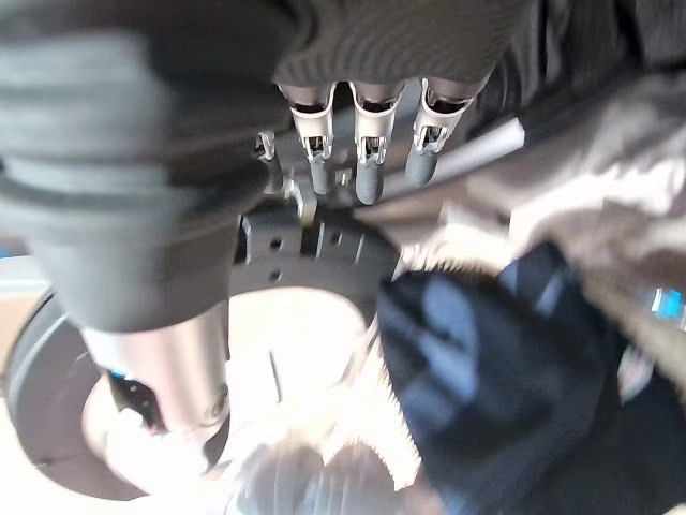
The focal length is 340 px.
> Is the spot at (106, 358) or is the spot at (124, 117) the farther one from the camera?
The spot at (106, 358) is further.
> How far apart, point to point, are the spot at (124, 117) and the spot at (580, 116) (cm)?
Best guess: 24.7 centimetres.
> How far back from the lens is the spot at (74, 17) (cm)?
I'd estimate 3.5 centimetres.
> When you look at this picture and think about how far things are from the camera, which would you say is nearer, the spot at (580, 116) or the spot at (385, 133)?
The spot at (385, 133) is closer to the camera.
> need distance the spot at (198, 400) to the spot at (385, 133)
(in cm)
They're about 11.8 centimetres apart.
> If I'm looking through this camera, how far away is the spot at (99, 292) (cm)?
5.7 centimetres or so.
